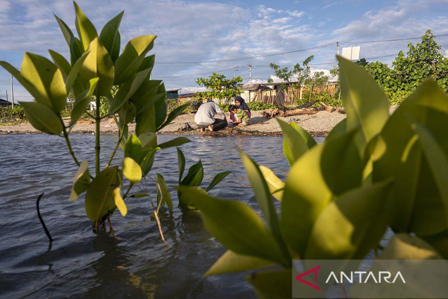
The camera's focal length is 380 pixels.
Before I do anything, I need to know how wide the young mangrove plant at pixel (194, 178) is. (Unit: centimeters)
I'd estimate 14.7 cm.
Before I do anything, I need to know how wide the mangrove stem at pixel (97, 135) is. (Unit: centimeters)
I'd estimate 1.0 cm.
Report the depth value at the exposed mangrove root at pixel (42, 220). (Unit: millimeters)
934 mm, roughly.
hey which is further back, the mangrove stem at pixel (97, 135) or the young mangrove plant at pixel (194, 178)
The farther one is the young mangrove plant.
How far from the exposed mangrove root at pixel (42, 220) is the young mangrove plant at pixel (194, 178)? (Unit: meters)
0.420 m
